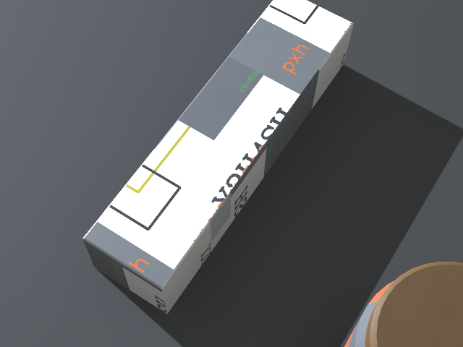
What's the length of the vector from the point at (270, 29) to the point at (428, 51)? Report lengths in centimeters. 10.9
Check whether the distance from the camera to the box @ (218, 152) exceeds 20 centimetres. Yes.
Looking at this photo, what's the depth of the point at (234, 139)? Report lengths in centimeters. 38.9
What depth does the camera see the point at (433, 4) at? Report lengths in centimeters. 48.3
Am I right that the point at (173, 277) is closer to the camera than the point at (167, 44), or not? Yes.
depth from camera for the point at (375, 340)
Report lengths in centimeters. 27.7
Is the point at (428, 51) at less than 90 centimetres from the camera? Yes.
